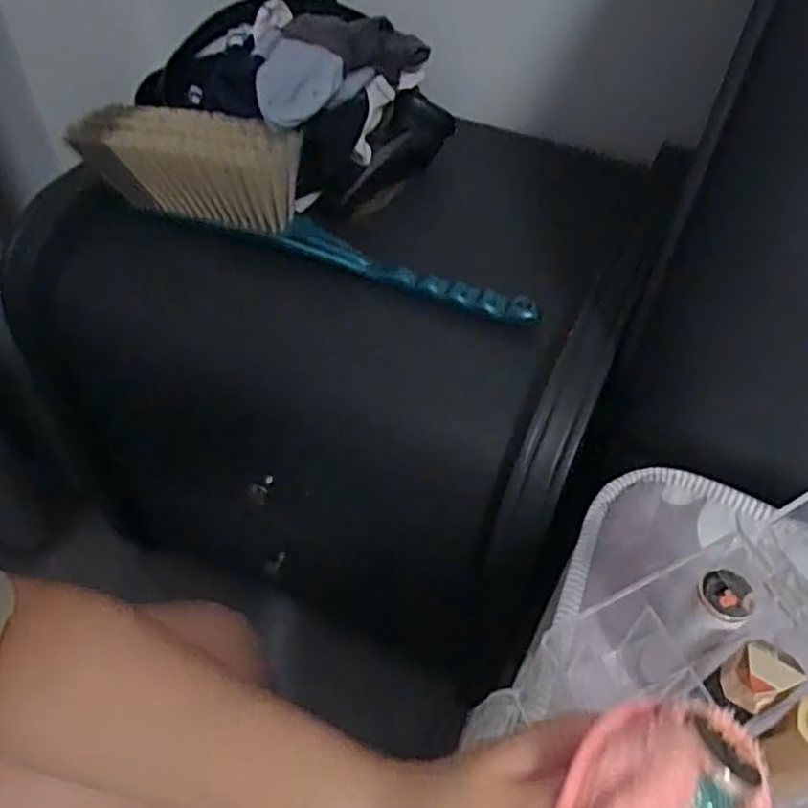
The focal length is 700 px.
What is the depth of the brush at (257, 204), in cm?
54.6
